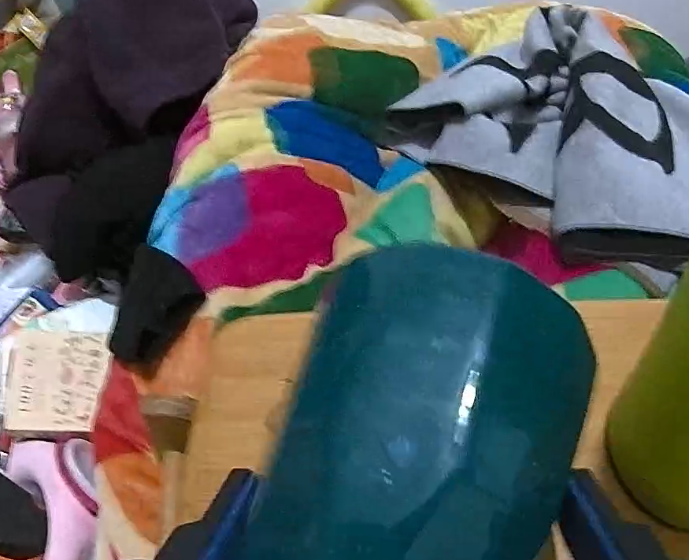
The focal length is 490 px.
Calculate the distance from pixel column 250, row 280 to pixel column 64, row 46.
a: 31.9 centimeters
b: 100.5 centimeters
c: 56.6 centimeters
c
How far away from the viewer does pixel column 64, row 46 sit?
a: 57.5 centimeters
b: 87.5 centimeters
a
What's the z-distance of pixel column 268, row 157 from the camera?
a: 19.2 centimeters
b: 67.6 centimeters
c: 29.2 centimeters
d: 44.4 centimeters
d
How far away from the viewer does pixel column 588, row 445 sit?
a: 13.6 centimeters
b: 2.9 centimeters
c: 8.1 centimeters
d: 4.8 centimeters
a
